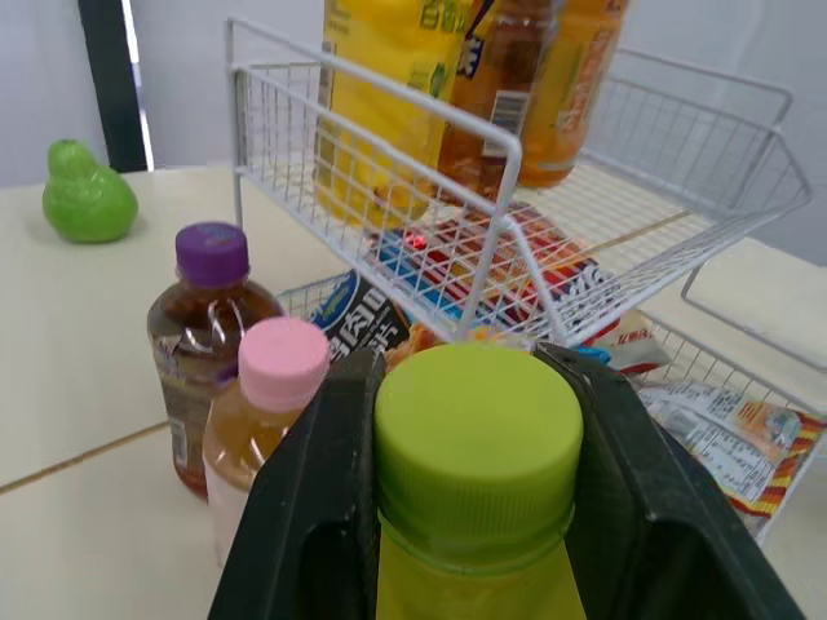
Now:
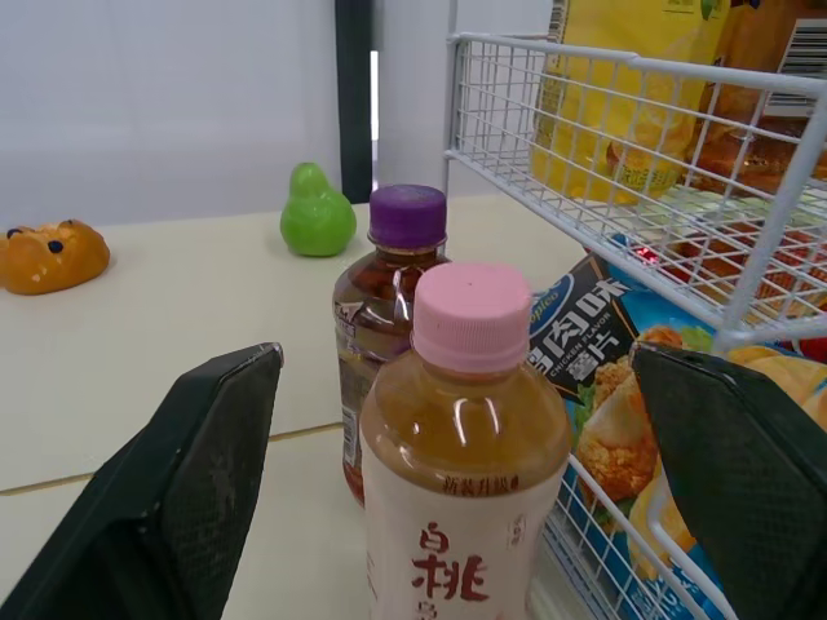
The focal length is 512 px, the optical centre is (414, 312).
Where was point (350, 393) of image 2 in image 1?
[177, 409]
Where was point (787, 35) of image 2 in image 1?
[493, 99]
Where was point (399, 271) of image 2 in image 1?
[212, 306]
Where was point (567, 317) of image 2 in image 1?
[357, 309]
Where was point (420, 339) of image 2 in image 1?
[247, 389]
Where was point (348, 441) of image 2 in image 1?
[178, 446]
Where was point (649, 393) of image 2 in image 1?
on the gripper
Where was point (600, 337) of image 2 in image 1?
[383, 328]
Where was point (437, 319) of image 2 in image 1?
[260, 377]
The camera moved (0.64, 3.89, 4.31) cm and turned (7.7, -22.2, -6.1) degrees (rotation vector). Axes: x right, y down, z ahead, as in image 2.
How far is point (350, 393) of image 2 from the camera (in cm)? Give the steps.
In image 1: (177, 409)
Lens distortion: small
Without the rotation = (177, 409) rotated by (-7.7, 22.2, 6.1) degrees = (375, 456)
Parallax in y = 456 − 393 = 63 px
Pixels from centre = 456 − 312 = 144 px
Depth = (focal length × move down − pixels from centre × move ahead) ÷ parallax = (512 × 3.89 − 144 × 4.31) ÷ 63 = (1991.68 − 620.64) ÷ 63 = 1371.04 ÷ 63 = 21.8 cm
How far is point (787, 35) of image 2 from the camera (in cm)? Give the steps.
In image 1: (493, 99)
Lens distortion: small
Without the rotation = (493, 99) rotated by (-7.7, 22.2, 6.1) degrees = (734, 172)
Parallax in y = 172 − 35 = 137 px
Pixels from centre = 172 − 312 = -140 px
Depth = (focal length × move down − pixels from centre × move ahead) ÷ parallax = (512 × 3.89 − (-140) × 4.31) ÷ 137 = (1991.68 − (-603.4)) ÷ 137 = 2595.08 ÷ 137 = 18.9 cm
